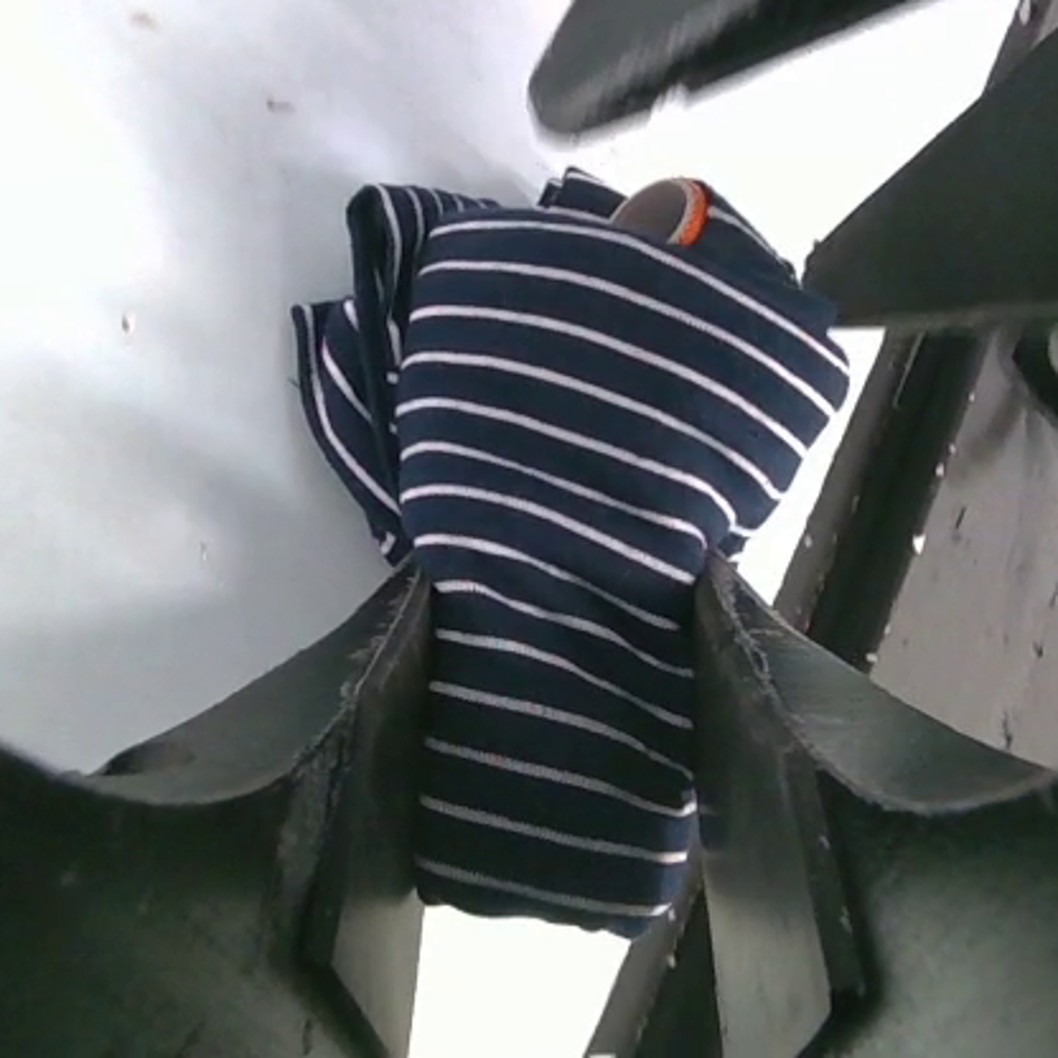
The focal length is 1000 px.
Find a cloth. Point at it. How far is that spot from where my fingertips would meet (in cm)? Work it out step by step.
Where the fingertips would meet: pixel (565, 573), depth ≈ 14.9 cm
Cloth: pixel (560, 408), depth ≈ 12.6 cm
Forward = object depth − fingertip depth = 12.6 − 14.9 = -2.3 cm
Right of the fingertips ≈ 0.0 cm
Down from the fingertips ≈ -2.4 cm
Total distance = √(forward² + right² + down²) = √((-2.3)² + 0.0² + (-2.4)²) = 3.3 cm
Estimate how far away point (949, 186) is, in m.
0.145
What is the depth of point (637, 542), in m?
0.126
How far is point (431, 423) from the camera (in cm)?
12.9
